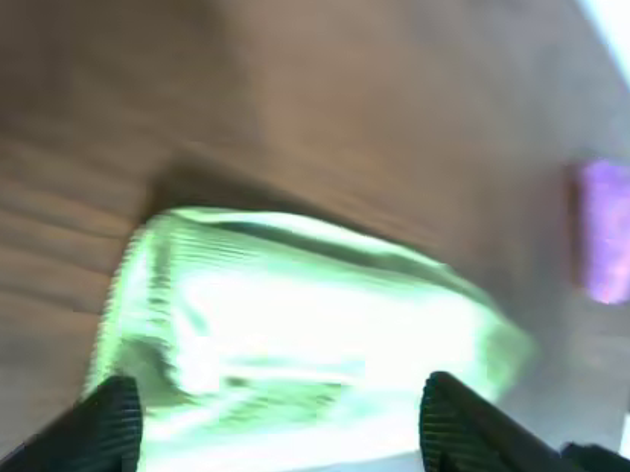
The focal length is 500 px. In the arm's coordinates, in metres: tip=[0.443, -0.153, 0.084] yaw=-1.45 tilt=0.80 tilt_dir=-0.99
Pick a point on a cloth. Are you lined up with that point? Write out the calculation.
Cloth: at (286, 322)
Going straight down, the gripper lands at: (67, 289)
Gap right in the picture: about 0.087 m
Gap up in the picture: about -0.027 m
Picture right, in the arm's axes = (cos(yaw), sin(yaw)) = (cos(-1.45), sin(-1.45)) = (0.121, -0.993)
Picture up, in the arm's axes = (-sin(yaw), cos(yaw)) = (0.993, 0.121)
Move = gap right * picture right + gap up * picture up = 0.087 * (0.121, -0.993) + (-0.027) * (0.993, 0.121) = (-0.016, -0.090) m
Goal = tip + move = (0.443, -0.153) + (-0.016, -0.090) = (0.427, -0.243) m
Length of the move = sqrt((-0.016)^2 + (-0.090)^2) = 0.091 m
Lined up (within 0.02 m)? 0.091 >= 0.02, so no
